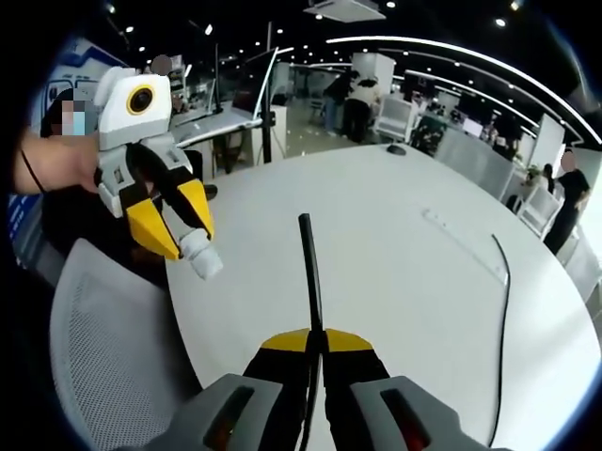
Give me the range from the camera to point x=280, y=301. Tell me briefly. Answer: 0.278 m.
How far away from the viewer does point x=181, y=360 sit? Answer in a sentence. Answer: The depth is 0.204 m.
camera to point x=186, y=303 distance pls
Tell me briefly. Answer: Approximately 0.254 m.
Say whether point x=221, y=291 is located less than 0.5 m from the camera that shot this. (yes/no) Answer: yes
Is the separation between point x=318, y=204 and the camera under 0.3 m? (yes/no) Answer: no
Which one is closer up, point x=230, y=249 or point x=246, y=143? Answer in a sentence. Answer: It looks like point x=230, y=249 is nearer.
